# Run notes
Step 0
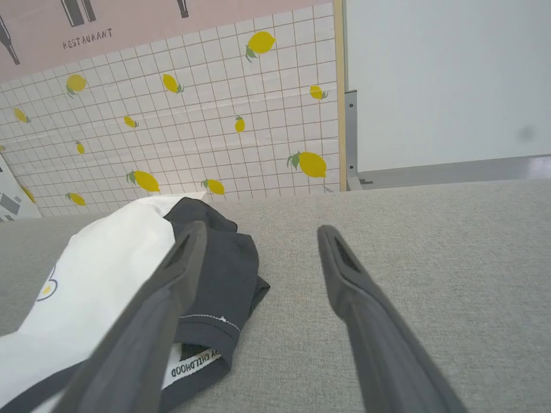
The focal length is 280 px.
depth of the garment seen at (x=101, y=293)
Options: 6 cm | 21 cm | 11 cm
21 cm
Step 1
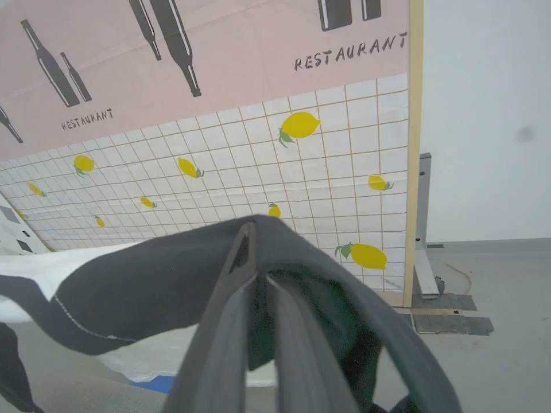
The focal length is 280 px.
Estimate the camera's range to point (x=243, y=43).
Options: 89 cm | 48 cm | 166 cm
48 cm
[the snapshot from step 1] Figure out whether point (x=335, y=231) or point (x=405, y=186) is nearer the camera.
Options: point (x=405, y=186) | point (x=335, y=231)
point (x=405, y=186)
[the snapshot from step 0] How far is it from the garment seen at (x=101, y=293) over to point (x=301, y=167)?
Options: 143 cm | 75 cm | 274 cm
75 cm
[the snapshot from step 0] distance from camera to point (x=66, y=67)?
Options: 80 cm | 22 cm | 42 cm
80 cm
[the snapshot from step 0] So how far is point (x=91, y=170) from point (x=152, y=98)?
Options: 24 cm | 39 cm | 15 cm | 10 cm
39 cm
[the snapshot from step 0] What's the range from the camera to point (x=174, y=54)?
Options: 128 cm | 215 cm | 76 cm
76 cm
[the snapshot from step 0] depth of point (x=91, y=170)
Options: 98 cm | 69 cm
98 cm
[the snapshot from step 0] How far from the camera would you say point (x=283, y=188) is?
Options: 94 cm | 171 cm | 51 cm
94 cm
